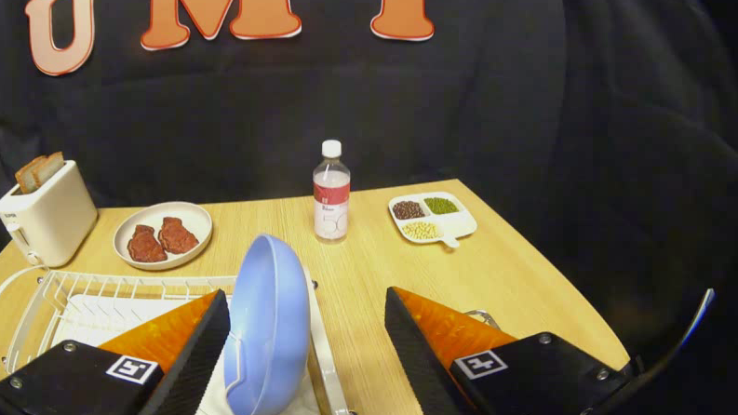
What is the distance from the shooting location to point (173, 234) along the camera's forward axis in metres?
0.451

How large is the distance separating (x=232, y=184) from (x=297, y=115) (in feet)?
0.787

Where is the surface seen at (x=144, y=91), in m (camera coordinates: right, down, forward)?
(-0.458, -0.270, 0.462)

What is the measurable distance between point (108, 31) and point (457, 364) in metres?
0.767

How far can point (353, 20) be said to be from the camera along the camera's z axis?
0.508 meters

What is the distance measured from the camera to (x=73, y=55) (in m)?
0.338

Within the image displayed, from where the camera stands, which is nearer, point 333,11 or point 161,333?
point 161,333

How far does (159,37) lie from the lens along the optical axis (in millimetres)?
403

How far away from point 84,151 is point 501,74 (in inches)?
42.46

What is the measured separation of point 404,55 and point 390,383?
671mm

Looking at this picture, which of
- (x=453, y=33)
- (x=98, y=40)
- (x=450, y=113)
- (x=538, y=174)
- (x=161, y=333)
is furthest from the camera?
(x=538, y=174)

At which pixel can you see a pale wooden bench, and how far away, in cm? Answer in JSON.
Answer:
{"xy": [369, 288], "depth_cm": 43.0}

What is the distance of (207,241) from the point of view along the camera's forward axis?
17.94 inches

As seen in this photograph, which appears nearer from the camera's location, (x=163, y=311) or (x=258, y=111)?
(x=163, y=311)

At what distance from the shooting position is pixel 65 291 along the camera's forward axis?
0.910 ft

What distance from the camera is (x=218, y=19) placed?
0.422 meters

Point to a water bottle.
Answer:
(331, 204)

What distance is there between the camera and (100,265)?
355mm

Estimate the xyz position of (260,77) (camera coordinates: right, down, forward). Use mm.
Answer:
(-210, -297, 528)
